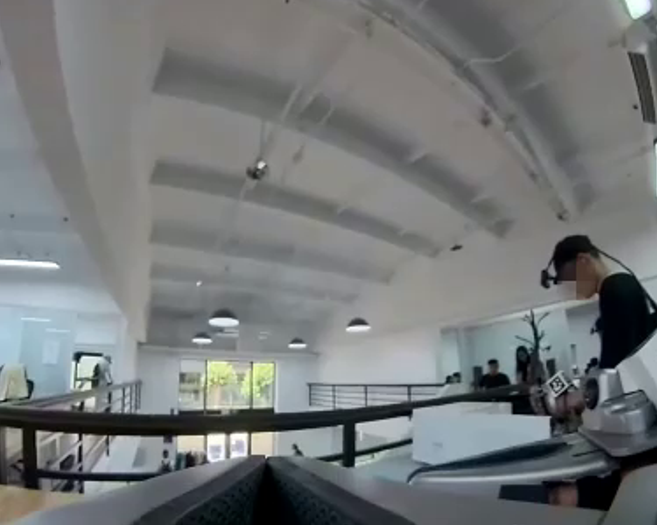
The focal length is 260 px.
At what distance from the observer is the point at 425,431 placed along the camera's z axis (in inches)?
42.61

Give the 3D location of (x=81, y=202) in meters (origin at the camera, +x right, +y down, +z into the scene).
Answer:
(-1.445, -0.460, 1.210)

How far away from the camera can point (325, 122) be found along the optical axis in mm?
2794

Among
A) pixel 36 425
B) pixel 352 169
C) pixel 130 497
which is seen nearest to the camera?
pixel 130 497

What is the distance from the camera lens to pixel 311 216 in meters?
4.200

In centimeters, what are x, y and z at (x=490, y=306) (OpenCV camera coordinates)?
(306.5, 69.0, 483.0)

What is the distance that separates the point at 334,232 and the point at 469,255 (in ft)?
9.038

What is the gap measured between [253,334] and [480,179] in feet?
19.906

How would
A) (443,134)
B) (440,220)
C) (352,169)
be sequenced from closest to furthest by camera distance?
(443,134) < (352,169) < (440,220)

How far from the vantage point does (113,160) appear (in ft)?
4.982

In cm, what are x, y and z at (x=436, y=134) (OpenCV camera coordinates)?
(125.5, -147.4, 305.7)

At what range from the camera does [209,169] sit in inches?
130.70

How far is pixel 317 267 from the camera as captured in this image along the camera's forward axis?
18.835 ft

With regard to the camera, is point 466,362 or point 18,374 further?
point 466,362

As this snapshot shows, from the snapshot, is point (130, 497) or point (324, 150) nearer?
point (130, 497)

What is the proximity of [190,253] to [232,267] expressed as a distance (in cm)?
103.8

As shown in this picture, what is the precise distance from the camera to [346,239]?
534.7cm

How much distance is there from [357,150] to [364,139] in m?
0.209

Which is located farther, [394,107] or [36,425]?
[394,107]

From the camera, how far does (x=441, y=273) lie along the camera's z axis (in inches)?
226.46

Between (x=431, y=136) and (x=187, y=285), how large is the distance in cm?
547.5

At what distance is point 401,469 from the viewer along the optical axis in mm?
983

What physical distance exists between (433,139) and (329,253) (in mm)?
3228
